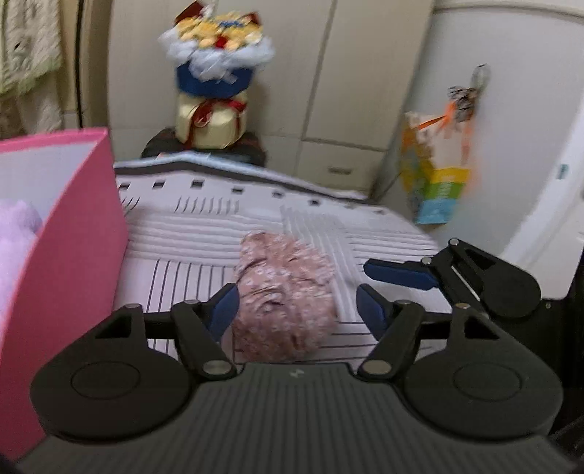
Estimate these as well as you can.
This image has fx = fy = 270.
Is the striped bed cover @ (383, 233) nearer to the camera than the pink box @ (69, 233), or the other way round?
The pink box.

how far away is the spot at pixel (239, 73) from the camera in this shot
Use millimeters.
548mm.

Which is closer to where the photo was taken from, the spot at pixel (351, 63) or the spot at pixel (138, 284)?
The spot at pixel (138, 284).

what depth is the spot at pixel (283, 314) at
Use millimeters.
179mm.

